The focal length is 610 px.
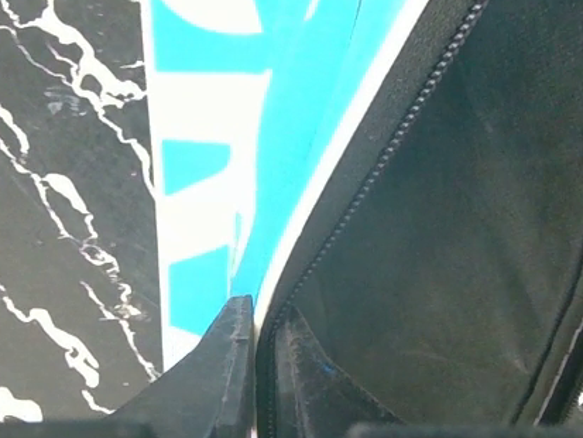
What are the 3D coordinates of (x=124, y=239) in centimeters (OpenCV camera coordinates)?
(-8.6, 1.1, 31.1)

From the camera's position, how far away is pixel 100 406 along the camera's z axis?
0.33 m

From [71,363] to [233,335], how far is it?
0.790 feet

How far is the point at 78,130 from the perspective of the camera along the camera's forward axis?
0.30 meters

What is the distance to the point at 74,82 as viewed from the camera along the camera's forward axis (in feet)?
0.99

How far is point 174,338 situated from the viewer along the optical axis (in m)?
0.32

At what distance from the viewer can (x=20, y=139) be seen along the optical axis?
30.8 centimetres

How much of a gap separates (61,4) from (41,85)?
0.131 feet

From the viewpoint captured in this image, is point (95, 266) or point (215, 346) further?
point (95, 266)

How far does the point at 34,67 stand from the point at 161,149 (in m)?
0.07

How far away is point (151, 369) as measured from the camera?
0.32 m

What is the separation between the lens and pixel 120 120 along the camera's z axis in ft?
0.99

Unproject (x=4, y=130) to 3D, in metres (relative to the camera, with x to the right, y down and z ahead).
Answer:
(-0.146, -0.045, 0.308)

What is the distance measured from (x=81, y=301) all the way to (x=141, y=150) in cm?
8.7

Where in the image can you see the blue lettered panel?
(249,38)

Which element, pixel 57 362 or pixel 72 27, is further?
pixel 57 362

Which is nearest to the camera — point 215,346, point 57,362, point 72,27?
point 215,346

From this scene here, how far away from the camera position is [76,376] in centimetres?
32.5
